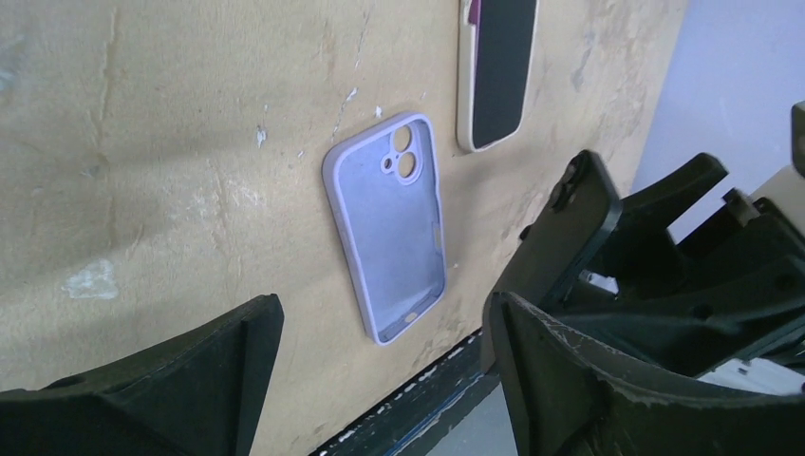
If the gripper moves 50 mm in the direction it points, is it still short of the lilac case at <386, 204>, or not? Yes or no?
Yes.
What lateral offset separates the phone at <498, 21> from the gripper's fingertips?
Right: 65 mm.
In the approach direction, what's the distance between the fingertips and the phone at <498, 21>?
Approx. 190 mm.
Lateral shift needed to align the end effector with the lilac case at <386, 204>?
Left: 5 mm.
